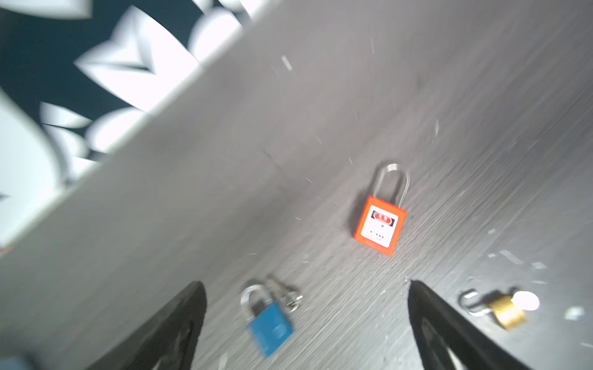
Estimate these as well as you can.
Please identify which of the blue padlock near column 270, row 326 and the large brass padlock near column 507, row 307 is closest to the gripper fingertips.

My pick is the blue padlock.

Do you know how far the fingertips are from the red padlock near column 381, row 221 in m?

0.141 metres in a straight line.

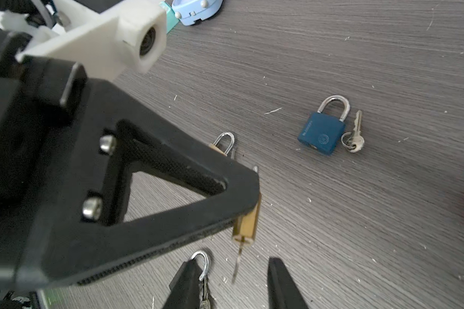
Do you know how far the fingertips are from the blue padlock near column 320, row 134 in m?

0.196 metres in a straight line.

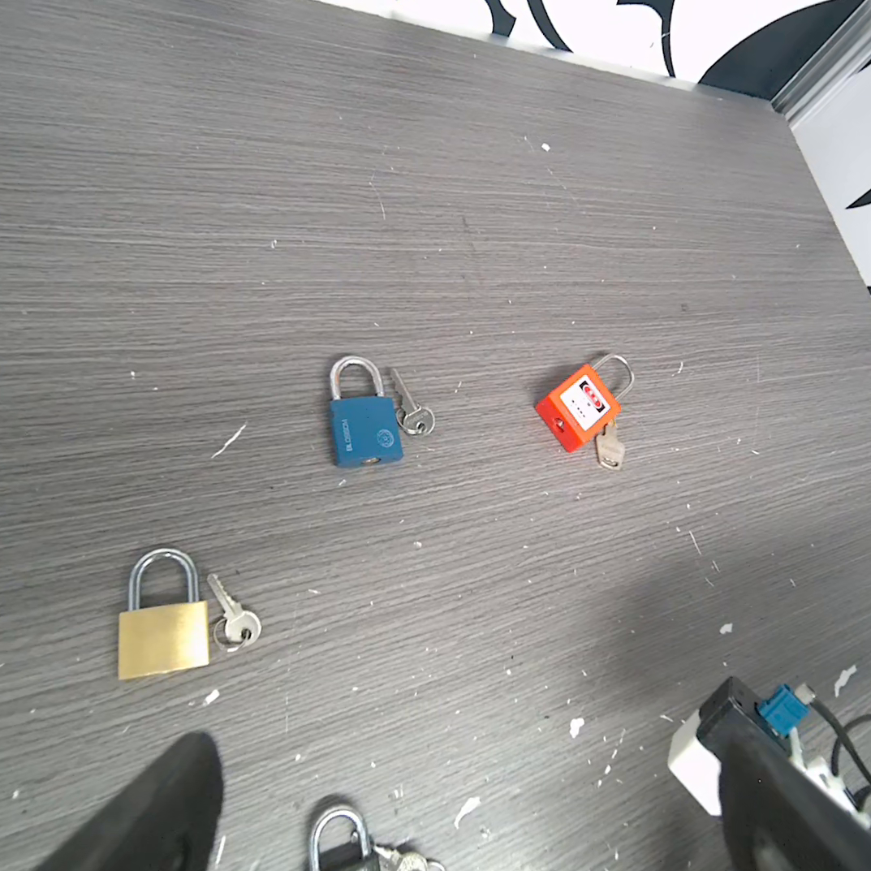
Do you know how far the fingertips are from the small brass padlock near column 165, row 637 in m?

0.199 metres in a straight line.

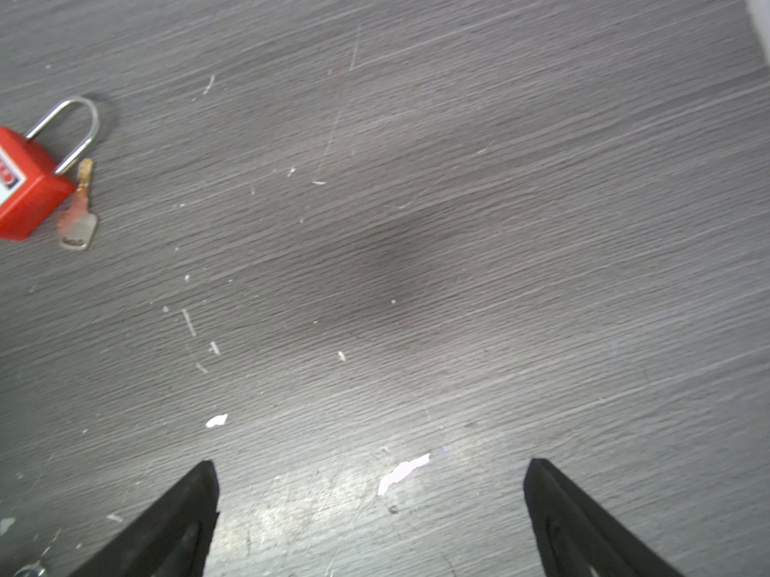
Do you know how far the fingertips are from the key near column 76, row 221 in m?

0.225 metres in a straight line.

